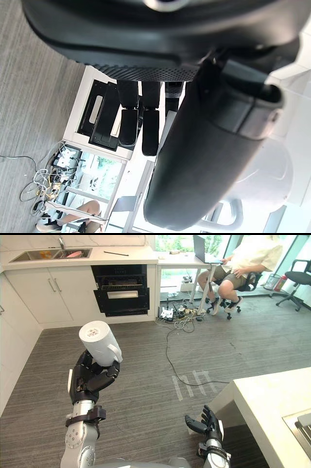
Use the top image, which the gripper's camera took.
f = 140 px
Can you tell me which is farther away, the spot at pixel x=28, y=82 or the spot at pixel x=254, y=164?
spot at pixel x=28, y=82
Which is the more faraway one, the cup at pixel x=272, y=179 or the spot at pixel x=16, y=213?
spot at pixel x=16, y=213
how far apart the cup at pixel x=272, y=179 and the spot at pixel x=172, y=173
Use cm. A rough figure will do. Leave out the unit.
11
Depth to the spot at pixel x=35, y=112, please. Use cm. A rough figure will do. Leave out the unit.
107
